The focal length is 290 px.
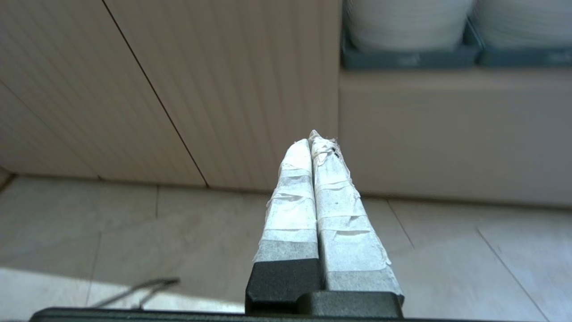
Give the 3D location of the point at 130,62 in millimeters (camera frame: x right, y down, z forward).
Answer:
(-338, -215, 613)

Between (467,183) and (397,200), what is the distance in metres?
0.20

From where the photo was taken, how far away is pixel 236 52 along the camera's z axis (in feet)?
1.81

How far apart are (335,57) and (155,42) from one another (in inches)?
14.02

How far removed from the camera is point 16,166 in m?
1.08

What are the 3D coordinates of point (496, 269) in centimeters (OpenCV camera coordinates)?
(53.9, 27.3, 73.0)

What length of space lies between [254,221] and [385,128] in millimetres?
493

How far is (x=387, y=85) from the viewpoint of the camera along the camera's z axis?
587 mm

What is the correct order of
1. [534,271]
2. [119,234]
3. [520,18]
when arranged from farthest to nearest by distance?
[119,234], [534,271], [520,18]

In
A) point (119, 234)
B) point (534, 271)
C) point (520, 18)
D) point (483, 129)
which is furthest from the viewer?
point (119, 234)

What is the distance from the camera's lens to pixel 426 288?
720mm

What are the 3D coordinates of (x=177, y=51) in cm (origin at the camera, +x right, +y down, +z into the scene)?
(-22.0, -22.3, 57.3)

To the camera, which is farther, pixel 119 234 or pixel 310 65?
pixel 119 234

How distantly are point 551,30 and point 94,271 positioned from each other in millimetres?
1256

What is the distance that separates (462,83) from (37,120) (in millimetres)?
1108

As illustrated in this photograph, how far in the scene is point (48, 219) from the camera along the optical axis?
101.1 centimetres

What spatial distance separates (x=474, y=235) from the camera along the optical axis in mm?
793

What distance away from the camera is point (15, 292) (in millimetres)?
840

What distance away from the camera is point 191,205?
3.214 feet

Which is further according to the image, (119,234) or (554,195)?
(119,234)

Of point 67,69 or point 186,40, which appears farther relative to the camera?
point 67,69

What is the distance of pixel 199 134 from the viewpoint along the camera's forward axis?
76.1 cm

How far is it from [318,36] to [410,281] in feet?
2.08
